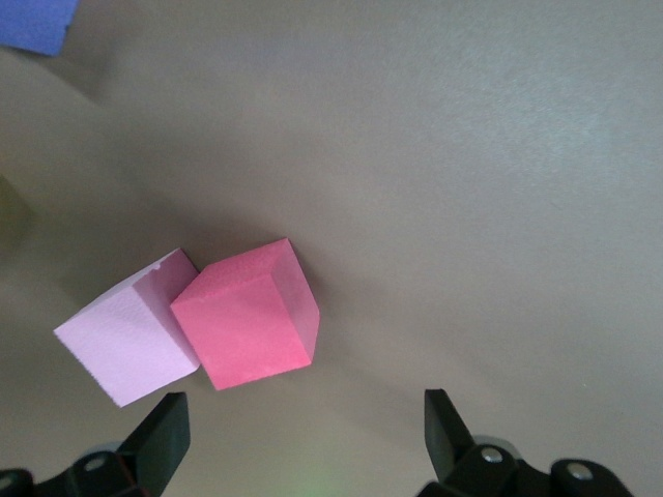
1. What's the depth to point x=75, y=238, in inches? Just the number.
11
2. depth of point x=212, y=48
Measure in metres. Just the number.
0.23
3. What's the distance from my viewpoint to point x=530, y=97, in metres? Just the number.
0.23
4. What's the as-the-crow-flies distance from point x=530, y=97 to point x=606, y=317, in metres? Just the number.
0.15
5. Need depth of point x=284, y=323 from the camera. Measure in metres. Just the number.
0.22
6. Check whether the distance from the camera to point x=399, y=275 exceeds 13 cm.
yes
